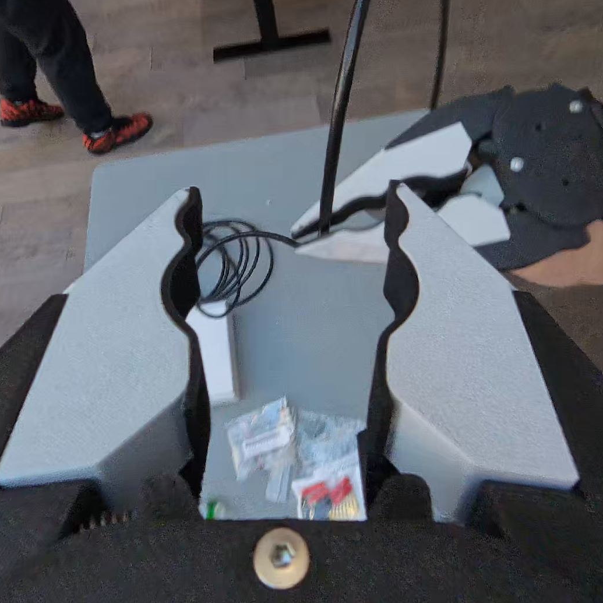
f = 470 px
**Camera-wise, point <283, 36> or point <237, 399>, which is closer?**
point <237, 399>

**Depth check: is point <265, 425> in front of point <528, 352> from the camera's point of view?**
nope

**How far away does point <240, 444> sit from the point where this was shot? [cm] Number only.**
77.8

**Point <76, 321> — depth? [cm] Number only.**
8.7

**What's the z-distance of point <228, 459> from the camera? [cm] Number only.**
77.5

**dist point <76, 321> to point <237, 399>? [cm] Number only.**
72.4

